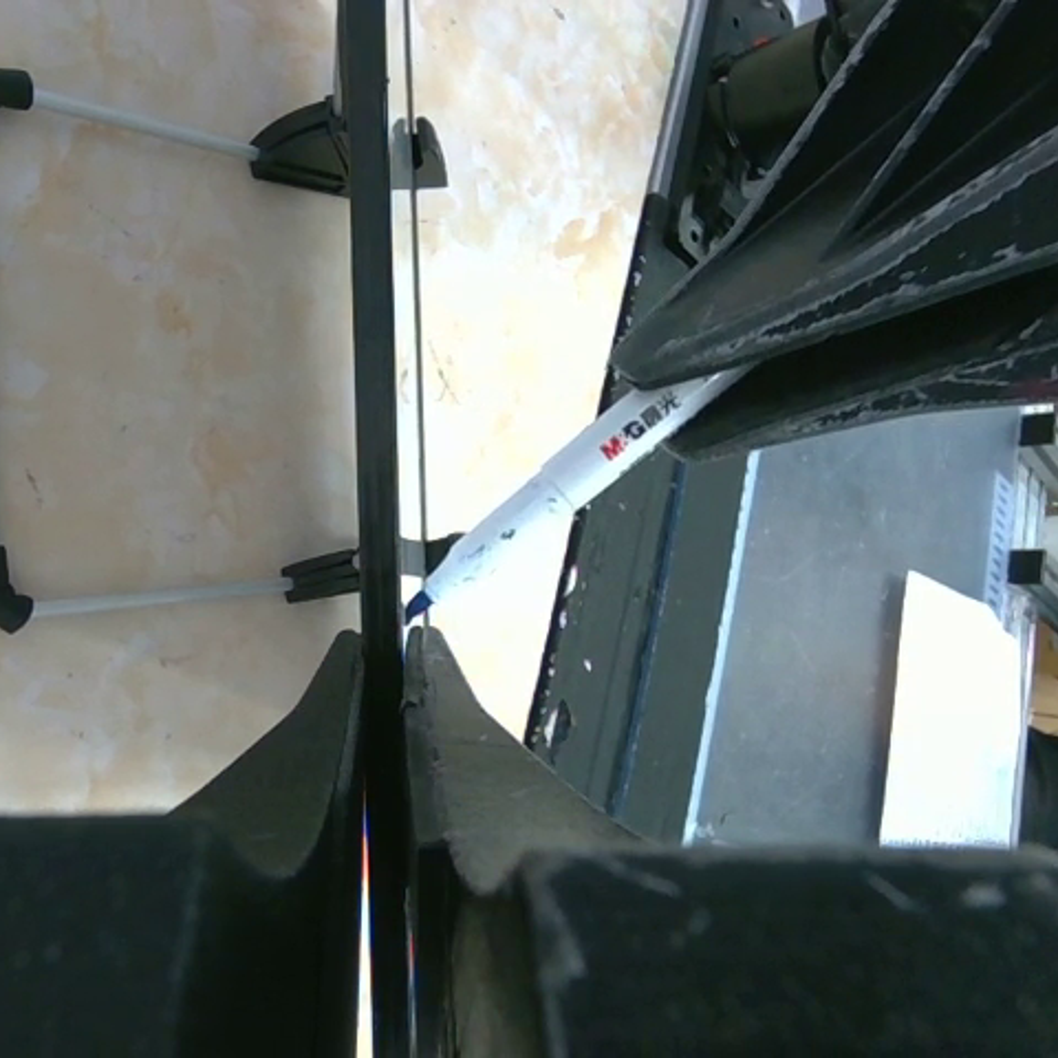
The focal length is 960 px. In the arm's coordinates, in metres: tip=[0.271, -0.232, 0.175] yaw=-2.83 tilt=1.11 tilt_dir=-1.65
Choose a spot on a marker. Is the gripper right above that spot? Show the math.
Marker: at (651, 413)
Going straight down, the gripper lands at: (53, 641)
Offset right in the image ≈ 0.038 m
Offset up in the image ≈ 0.039 m
Image right, in the arm's axes = (cos(yaw), sin(yaw)) = (cos(-2.83), sin(-2.83)) = (-0.952, -0.307)
Image up, in the arm's axes = (-sin(yaw), cos(yaw)) = (0.307, -0.952)
Move = offset right * image right + offset up * image up = 0.038 * (-0.952, -0.307) + 0.039 * (0.307, -0.952) = (-0.024, -0.049) m
Goal = tip + move = (0.271, -0.232) + (-0.024, -0.049) = (0.247, -0.281) m
Distance to move = sqrt((-0.024)^2 + (-0.049)^2) = 0.055 m
Lined up (within 0.02 m)? 0.055 >= 0.02, so no
